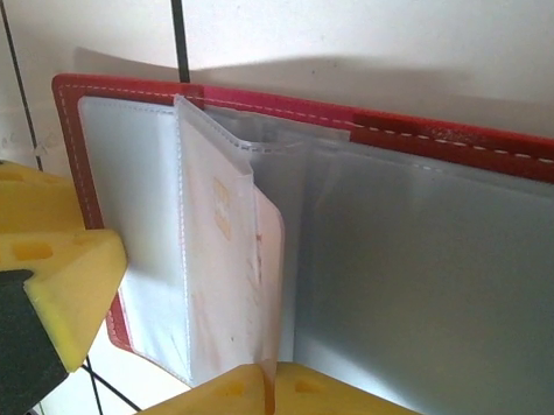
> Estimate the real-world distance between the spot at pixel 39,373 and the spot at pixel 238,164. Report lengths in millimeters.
83
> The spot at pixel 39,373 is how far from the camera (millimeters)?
119
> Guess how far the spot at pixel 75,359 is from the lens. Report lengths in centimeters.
12.5
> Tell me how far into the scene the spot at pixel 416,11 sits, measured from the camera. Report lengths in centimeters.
7.6
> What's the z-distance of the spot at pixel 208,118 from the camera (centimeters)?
10.5
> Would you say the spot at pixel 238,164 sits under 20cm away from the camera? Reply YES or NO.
YES
